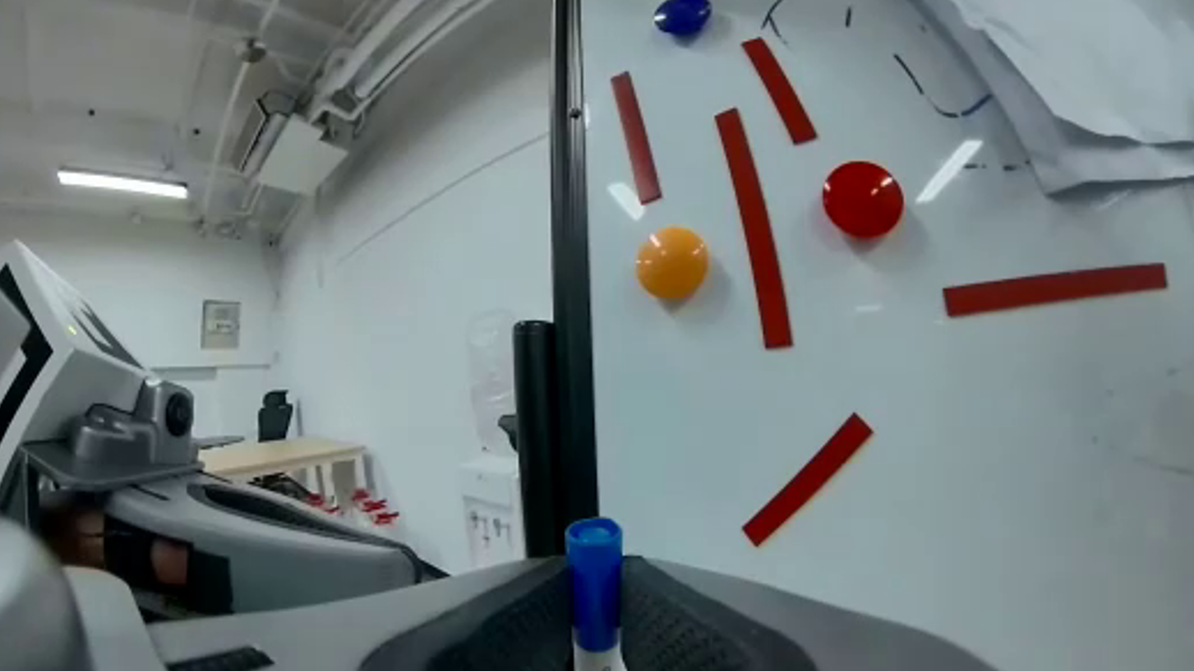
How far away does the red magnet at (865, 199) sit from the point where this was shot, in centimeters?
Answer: 9.5
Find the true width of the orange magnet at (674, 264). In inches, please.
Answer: 1.2
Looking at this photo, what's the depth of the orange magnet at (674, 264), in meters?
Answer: 0.130
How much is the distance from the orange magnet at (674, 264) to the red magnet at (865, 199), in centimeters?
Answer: 7.5
